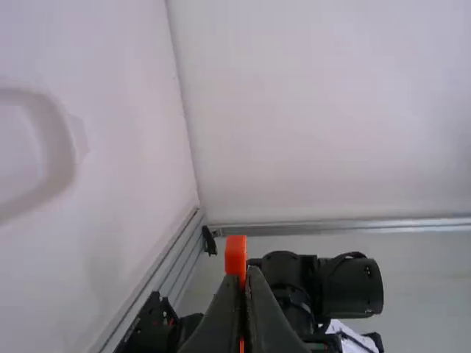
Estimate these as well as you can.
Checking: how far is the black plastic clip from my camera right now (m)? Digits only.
0.94
